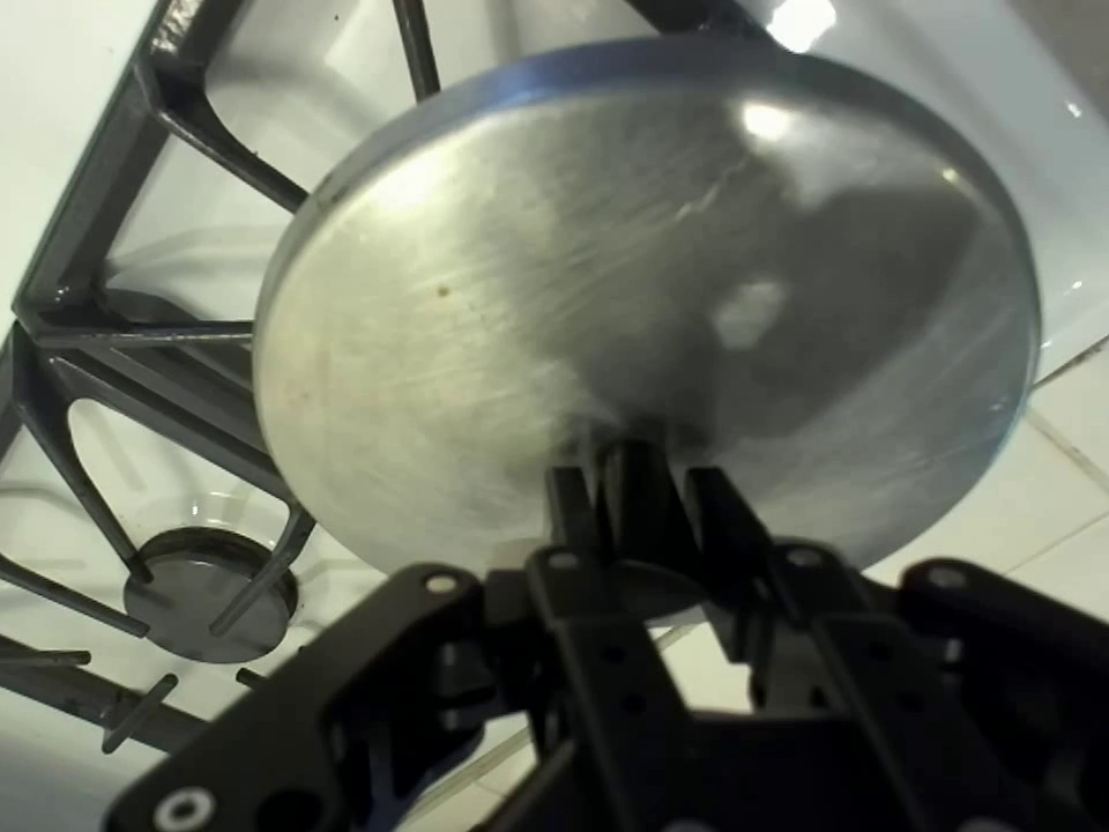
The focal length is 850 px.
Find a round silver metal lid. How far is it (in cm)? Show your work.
Pixel: (668, 244)
Edge pixels: (259, 307), (1036, 298)
Size in pixels = √((1036 − 259)² + (307 − 298)²) = 777 px
Real size ≈ 13.3 cm
Distance = focal length × real size ÷ size in pixels = 850 × 13.3 ÷ 777 = 14.5 cm
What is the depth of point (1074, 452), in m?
0.329
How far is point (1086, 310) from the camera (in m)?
0.287
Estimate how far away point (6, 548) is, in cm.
40.9
